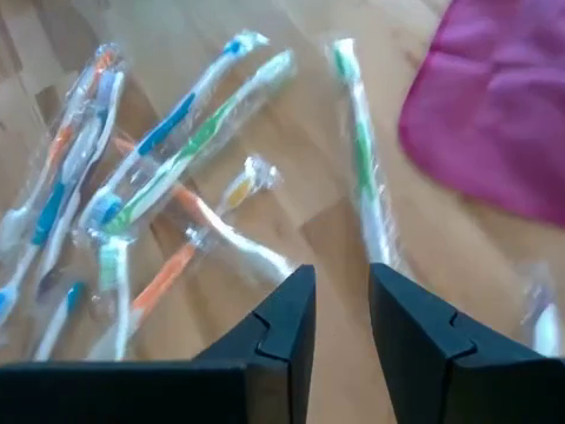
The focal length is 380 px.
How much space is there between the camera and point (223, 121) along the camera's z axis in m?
0.279

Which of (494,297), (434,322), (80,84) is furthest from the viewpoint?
(80,84)

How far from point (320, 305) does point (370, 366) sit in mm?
44

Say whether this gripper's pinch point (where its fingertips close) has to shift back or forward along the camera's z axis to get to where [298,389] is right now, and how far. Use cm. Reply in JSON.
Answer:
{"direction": "back", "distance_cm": 3.9}

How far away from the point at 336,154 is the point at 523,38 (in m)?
0.146

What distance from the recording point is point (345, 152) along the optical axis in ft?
0.842

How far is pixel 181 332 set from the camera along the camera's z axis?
244 millimetres

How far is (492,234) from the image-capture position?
0.215 m

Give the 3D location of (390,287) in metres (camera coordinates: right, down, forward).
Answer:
(0.025, 0.017, 0.086)

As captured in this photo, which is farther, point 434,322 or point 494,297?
point 494,297

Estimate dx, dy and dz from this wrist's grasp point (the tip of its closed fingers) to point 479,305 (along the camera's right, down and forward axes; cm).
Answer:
(9.1, 3.4, 9.6)

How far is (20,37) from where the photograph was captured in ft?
1.263

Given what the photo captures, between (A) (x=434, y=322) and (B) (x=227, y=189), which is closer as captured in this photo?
(A) (x=434, y=322)

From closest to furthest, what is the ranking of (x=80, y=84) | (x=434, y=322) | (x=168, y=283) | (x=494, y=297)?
1. (x=434, y=322)
2. (x=494, y=297)
3. (x=168, y=283)
4. (x=80, y=84)

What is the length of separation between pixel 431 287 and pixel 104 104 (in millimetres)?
281

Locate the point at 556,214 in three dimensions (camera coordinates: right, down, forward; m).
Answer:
(0.154, 0.002, 0.201)

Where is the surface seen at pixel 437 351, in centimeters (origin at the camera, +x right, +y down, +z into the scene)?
(2.5, 2.3, 6.0)

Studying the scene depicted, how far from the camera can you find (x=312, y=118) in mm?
272

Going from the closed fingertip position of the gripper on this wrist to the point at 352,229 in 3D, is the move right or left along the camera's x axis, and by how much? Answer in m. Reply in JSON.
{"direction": "right", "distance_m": 0.025}

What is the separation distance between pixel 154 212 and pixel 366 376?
17.4 centimetres

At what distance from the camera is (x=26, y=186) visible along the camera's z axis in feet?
1.033

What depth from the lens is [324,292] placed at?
0.752ft

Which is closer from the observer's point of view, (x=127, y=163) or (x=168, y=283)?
(x=168, y=283)

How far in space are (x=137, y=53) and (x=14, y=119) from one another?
0.121 m

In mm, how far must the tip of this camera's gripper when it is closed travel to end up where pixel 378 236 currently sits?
127

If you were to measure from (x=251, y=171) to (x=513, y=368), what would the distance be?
9.32 inches

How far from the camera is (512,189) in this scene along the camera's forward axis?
0.213 metres
